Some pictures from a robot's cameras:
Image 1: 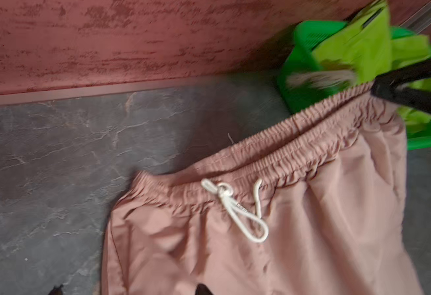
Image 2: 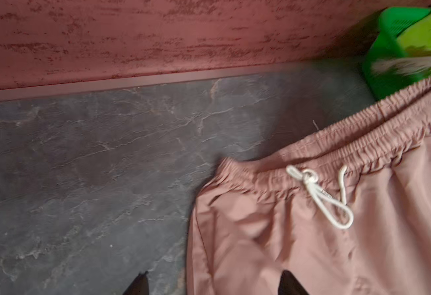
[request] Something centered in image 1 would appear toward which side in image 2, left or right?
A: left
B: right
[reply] B
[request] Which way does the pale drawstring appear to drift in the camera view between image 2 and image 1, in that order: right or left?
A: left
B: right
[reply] A
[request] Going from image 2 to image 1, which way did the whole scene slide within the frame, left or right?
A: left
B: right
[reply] A
